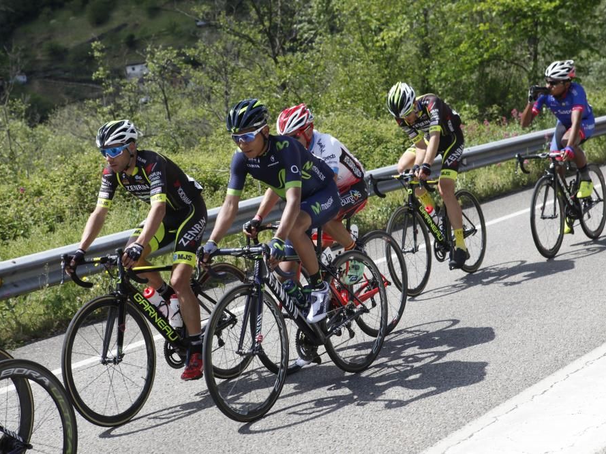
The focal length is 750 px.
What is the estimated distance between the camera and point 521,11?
76.4 feet

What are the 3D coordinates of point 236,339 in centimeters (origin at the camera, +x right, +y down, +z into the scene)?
(-45, 78, 512)

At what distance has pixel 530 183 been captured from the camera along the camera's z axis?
1340cm

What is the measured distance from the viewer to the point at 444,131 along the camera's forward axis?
26.7 ft

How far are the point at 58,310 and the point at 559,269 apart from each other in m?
5.28

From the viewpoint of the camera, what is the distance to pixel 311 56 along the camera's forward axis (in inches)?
1010

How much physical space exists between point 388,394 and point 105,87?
104 ft

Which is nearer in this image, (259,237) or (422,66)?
(259,237)

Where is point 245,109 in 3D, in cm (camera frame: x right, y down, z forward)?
(-41, -83, 530)

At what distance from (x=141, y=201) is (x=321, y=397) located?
754 cm

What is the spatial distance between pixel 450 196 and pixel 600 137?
9792 millimetres

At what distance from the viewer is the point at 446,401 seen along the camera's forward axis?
16.1ft

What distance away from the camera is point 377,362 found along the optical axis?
595cm

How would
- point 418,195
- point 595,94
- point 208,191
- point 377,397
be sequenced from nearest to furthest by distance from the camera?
point 377,397, point 418,195, point 208,191, point 595,94

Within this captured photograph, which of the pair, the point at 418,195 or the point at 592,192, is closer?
the point at 418,195

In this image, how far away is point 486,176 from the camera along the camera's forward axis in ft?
43.4

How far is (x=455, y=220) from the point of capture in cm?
804

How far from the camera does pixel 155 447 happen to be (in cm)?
466

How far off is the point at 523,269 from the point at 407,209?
1514 mm

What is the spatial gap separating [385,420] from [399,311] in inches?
84.8

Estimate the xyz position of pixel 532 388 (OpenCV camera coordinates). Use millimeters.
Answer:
(1460, 1030, 4780)

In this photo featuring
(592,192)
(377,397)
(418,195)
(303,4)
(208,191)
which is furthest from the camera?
(303,4)

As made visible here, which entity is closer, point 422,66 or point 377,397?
point 377,397
